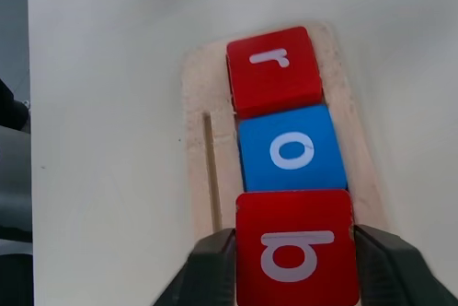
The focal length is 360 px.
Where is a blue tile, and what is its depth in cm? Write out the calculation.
Location: (289, 148)
Edge pixels: (242, 160), (338, 145)
Size in pixels = √((338 − 242)² + (160 − 145)²) = 97 px
Real size ≈ 3.1 cm
Distance = focal length × real size / size in pixels = 360 × 3.1 / 97 = 11.5 cm
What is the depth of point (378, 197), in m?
0.116
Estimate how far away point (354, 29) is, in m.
0.156
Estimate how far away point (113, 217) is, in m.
0.146
